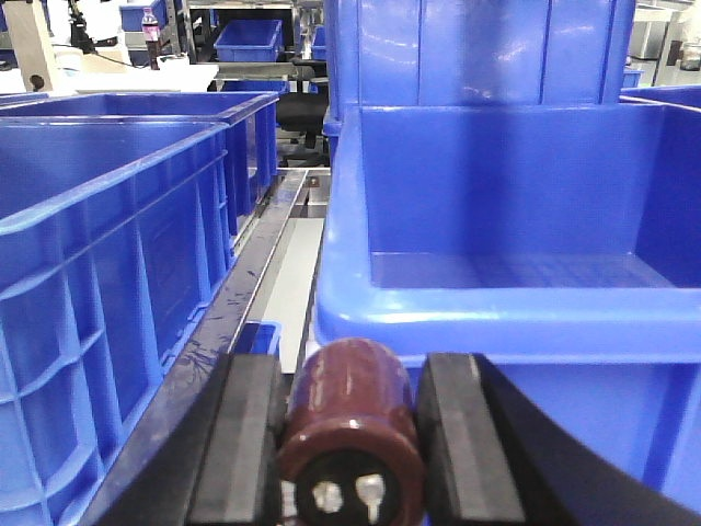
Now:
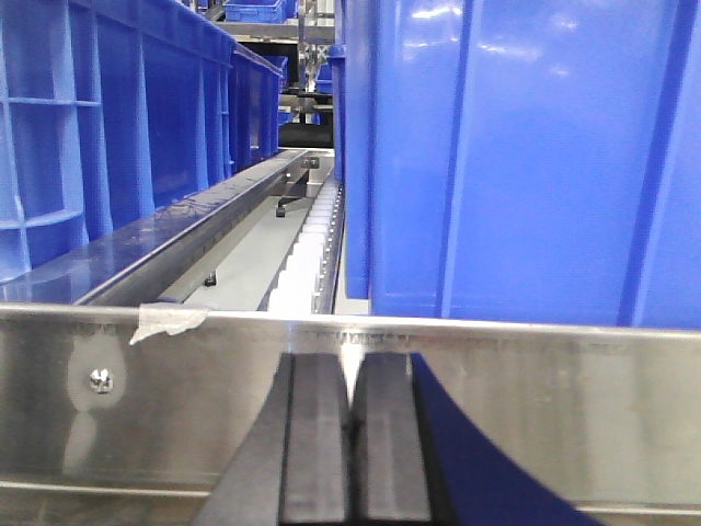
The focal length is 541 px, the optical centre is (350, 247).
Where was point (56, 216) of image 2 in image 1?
[72, 467]
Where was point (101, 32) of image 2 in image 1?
[99, 256]
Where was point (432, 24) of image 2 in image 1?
hidden
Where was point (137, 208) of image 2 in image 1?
[144, 375]
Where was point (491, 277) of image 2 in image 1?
out of view
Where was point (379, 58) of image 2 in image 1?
hidden
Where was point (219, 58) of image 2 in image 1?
[214, 157]
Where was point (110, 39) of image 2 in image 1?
[108, 253]
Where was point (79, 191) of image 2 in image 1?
[90, 425]
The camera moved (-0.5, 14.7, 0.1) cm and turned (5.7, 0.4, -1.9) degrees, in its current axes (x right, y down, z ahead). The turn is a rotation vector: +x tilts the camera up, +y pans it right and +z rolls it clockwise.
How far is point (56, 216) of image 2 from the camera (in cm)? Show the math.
In image 1: (72, 467)
Lens distortion: small
Without the rotation = (72, 467) rotated by (-5.7, -0.4, 1.9) degrees = (46, 523)
Shift in y = 523 - 216 = 307 px
Pixels from centre = 523 - 247 = 276 px
Depth = (focal length * move down - pixels from centre * move ahead) / shift = (541 * 14.7 - 276 * 0.1) / 307 = (7952.7 - 27.6) / 307 = 7925.1 / 307 = 25.8 cm
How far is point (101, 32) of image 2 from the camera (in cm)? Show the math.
In image 1: (99, 256)
Lens distortion: small
Without the rotation = (99, 256) rotated by (-5.7, -0.4, 1.9) degrees = (92, 302)
Shift in y = 302 - 32 = 270 px
Pixels from centre = 302 - 247 = 55 px
Depth = (focal length * move down - pixels from centre * move ahead) / shift = (541 * 14.7 - 55 * 0.1) / 270 = (7952.7 - 5.5) / 270 = 7947.2 / 270 = 29.4 cm
